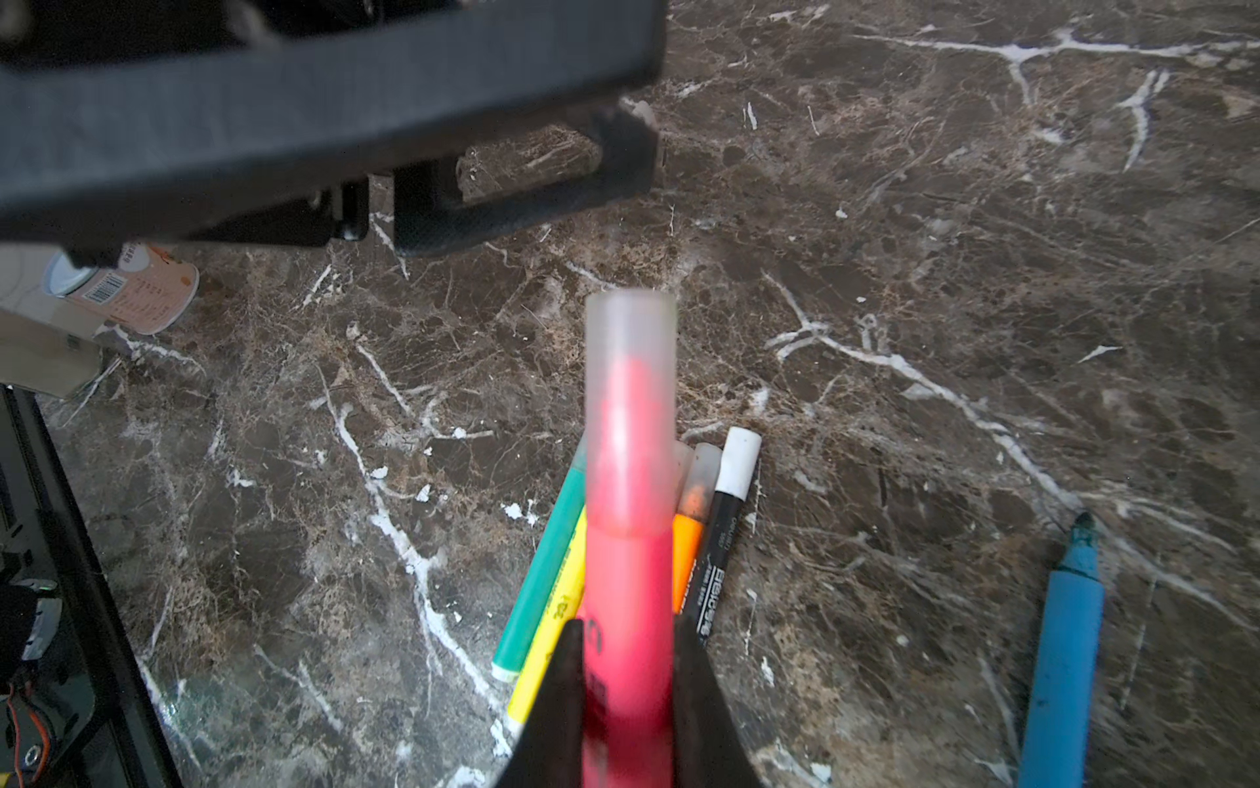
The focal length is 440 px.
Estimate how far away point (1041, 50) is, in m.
0.27
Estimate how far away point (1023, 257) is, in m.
0.23
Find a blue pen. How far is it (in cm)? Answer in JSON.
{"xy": [1056, 731], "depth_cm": 15.2}
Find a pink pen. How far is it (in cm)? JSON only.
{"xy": [632, 474], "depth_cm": 7.5}
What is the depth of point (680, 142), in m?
0.32
